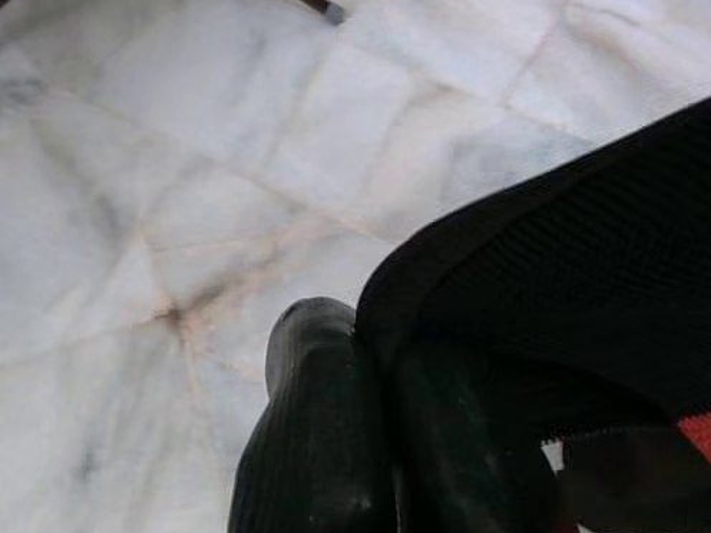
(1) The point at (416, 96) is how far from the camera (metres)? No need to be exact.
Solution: 0.81 m
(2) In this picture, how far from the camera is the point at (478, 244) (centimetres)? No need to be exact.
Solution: 7 cm
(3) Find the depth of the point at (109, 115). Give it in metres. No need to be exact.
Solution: 0.85 m
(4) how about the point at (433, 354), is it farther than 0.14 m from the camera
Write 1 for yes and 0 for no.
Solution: 0
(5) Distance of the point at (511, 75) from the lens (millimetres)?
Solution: 809 mm
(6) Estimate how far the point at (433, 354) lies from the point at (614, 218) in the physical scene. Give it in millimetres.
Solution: 27 mm
